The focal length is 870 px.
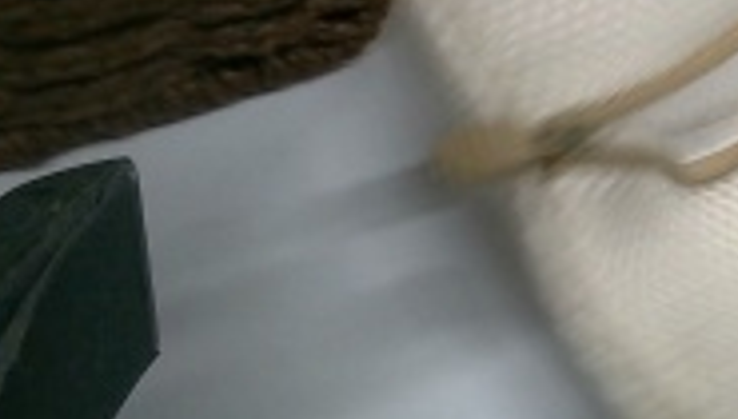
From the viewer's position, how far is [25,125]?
0.15 meters

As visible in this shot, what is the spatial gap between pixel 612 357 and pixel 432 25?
0.254ft

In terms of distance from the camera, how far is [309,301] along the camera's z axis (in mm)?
156

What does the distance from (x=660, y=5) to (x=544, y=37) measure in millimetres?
33

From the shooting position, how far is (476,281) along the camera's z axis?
16.5 centimetres

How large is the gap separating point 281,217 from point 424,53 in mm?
51

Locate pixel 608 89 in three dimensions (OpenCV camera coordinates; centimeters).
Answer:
(5.2, -2.6, 18.1)

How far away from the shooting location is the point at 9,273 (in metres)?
0.07

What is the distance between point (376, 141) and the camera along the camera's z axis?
0.571 ft

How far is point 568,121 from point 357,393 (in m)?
0.07

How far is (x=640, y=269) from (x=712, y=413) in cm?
3.0

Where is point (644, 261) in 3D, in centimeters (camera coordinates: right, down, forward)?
(5.5, 1.0, 17.0)

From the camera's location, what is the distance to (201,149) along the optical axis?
0.540ft

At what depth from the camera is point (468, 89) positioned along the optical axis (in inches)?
6.98

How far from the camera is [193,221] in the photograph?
158 millimetres

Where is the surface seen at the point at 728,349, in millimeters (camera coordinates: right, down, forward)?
(71, 28, 165)

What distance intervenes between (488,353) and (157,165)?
0.07 metres

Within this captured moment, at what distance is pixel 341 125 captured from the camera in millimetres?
174
